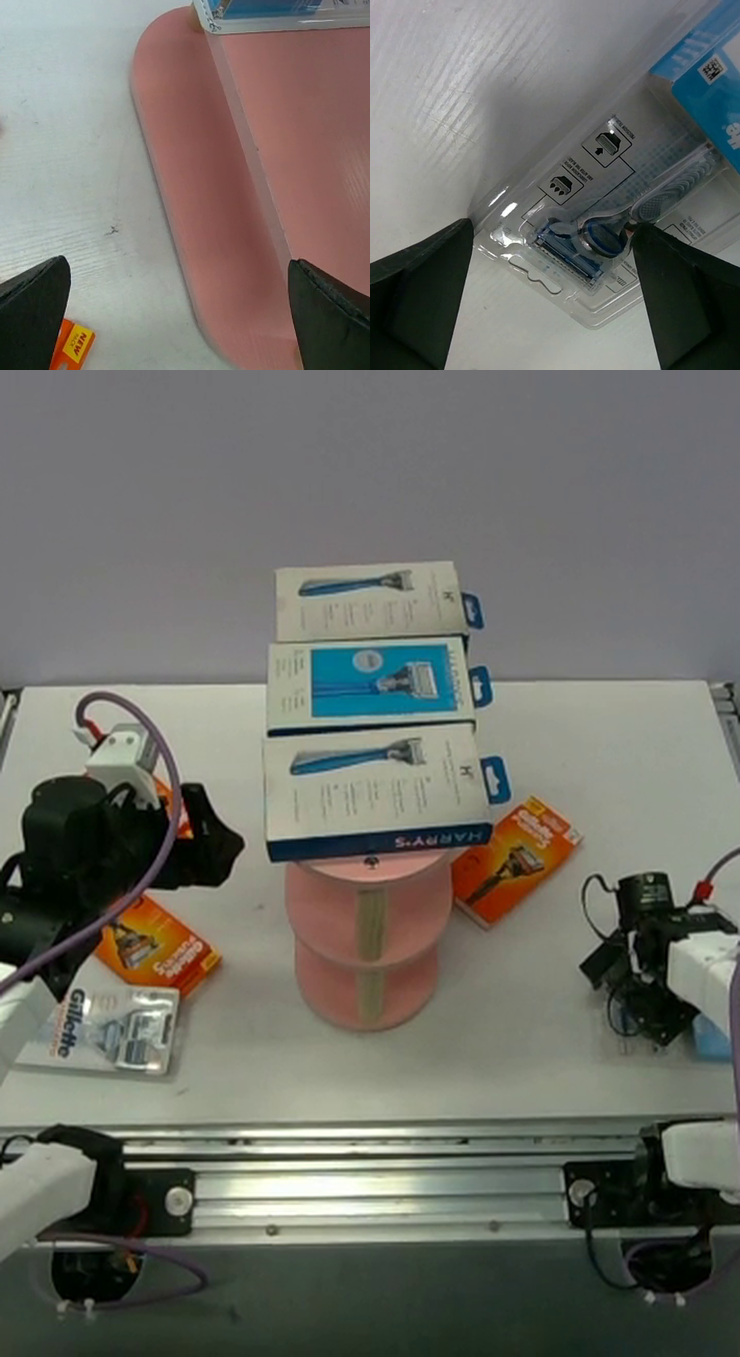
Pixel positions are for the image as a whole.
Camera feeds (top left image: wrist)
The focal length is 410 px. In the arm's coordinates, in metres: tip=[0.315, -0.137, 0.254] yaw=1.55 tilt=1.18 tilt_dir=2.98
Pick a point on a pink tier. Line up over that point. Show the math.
Pink tier: at (353, 172)
Where the gripper would land: (105, 304)
Offset right in the picture ≈ 0.121 m
Offset up in the picture ≈ 0.071 m
Picture right, in the arm's axes = (cos(yaw), sin(yaw)) = (cos(1.55), sin(1.55)) = (0.021, 1.000)
Picture up, in the arm's axes = (-sin(yaw), cos(yaw)) = (-1.000, 0.021)
Move = offset right × picture right + offset up × picture up = 0.121 × (0.021, 1.000) + 0.071 × (-1.000, 0.021) = (-0.068, 0.122) m
Goal = tip + move = (0.315, -0.137) + (-0.068, 0.122) = (0.247, -0.015) m
Distance to move = √((-0.068)² + 0.122²) = 0.140 m
Already lined up (within 0.02 m)? 0.140 ≥ 0.02, so no
